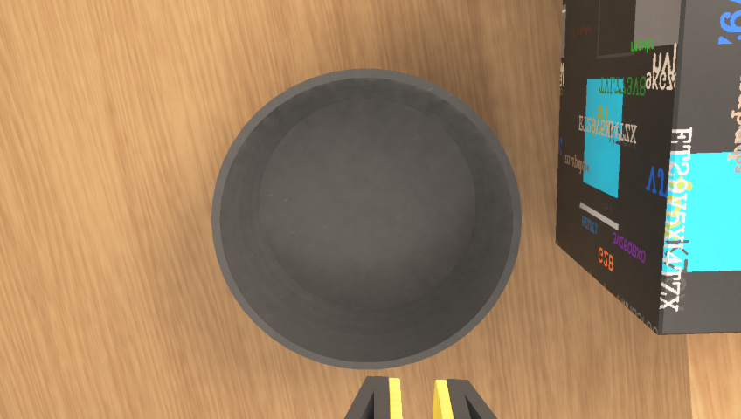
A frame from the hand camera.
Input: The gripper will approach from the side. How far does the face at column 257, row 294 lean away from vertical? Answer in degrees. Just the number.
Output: 8
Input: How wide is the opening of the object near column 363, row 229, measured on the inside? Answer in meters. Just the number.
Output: 0.103
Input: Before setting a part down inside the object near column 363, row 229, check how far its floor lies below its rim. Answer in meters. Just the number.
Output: 0.033
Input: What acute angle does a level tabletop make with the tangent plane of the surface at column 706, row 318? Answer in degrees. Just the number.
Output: 0
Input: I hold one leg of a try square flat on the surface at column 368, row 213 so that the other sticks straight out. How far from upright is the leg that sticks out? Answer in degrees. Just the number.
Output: 0
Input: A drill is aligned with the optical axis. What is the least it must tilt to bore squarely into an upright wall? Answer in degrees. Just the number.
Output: 78
